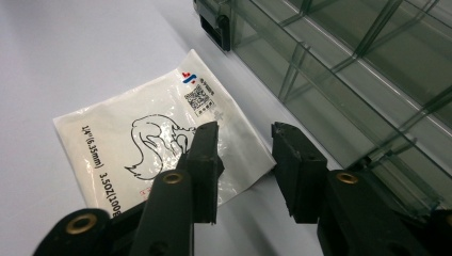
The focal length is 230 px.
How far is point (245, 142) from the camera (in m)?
0.100
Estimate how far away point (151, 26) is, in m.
0.157
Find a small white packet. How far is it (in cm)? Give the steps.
Location: (126, 136)
Opposite edges: (81, 189), (240, 110)
Size in pixels = √((240 − 81)² + (189 − 110)²) = 178 px
Real size ≈ 8.2 cm
Distance from the camera = focal length × real size / size in pixels = 230 × 8.2 / 178 = 10.6 cm
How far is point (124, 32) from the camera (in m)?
0.154
